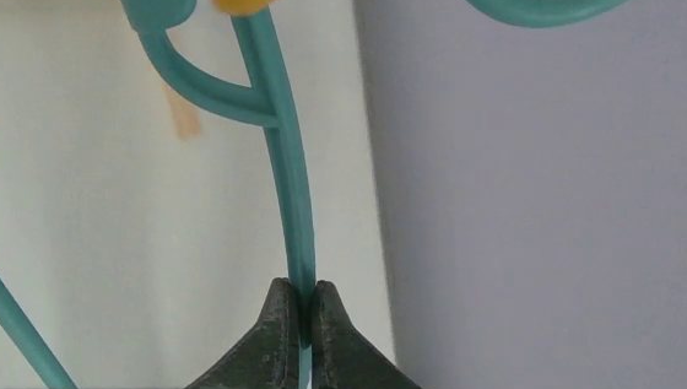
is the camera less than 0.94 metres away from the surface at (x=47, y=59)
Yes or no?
Yes.
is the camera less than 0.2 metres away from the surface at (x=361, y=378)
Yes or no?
Yes.
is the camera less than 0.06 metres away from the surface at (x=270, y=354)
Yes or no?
No.
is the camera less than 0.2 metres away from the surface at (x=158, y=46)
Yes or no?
Yes.
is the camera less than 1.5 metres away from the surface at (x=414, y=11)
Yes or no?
Yes.
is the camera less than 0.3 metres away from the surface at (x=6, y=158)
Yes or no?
No.
